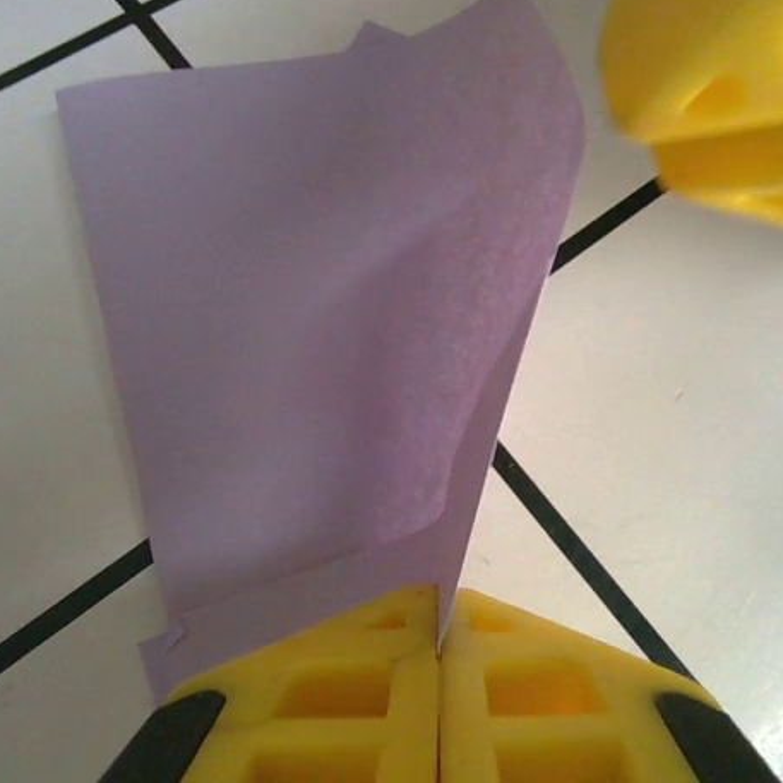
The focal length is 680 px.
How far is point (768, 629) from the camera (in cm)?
11.3
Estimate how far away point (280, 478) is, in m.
0.116
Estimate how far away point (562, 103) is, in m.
0.146
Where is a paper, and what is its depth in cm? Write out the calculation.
Pixel: (322, 233)
Edges: (114, 370), (534, 306)
Apparent size = √((534 - 114)² + (370 - 306)²) = 425 px
Physical size ≈ 7.8 cm
Depth = focal length × physical size / apparent size = 680 × 7.8 / 425 = 12.5 cm
